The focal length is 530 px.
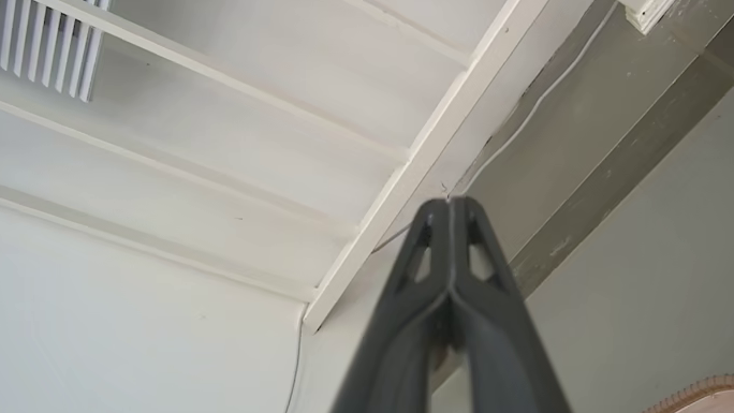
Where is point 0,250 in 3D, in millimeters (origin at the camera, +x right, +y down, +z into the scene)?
(-615, 73, 955)

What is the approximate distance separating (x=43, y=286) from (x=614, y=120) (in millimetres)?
972

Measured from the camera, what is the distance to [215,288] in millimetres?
1060

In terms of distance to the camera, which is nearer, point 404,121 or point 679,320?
point 679,320

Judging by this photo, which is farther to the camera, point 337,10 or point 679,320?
point 337,10

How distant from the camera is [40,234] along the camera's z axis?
0.972m

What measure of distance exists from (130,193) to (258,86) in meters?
0.383

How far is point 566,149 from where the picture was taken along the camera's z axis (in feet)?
2.488

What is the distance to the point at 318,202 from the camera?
44.61 inches

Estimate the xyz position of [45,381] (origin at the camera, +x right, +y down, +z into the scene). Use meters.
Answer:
(-0.546, 0.298, 0.974)

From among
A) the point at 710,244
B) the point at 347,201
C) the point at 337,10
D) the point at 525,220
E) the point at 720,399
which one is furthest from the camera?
the point at 347,201

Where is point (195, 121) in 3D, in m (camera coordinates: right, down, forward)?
(-0.331, -0.167, 1.065)

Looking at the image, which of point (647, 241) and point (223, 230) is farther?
point (223, 230)

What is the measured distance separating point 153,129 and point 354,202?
420 mm

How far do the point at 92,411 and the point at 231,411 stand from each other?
23.5cm

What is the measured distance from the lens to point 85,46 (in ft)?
2.696

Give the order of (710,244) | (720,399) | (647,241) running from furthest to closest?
1. (647,241)
2. (710,244)
3. (720,399)

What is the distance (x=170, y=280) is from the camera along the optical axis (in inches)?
40.76

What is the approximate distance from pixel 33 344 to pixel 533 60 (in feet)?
3.332

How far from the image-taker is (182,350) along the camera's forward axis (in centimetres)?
104.3

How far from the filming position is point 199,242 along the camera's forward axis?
1.049 m

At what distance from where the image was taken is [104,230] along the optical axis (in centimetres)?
96.8

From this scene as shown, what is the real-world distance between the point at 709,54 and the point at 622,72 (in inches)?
5.31
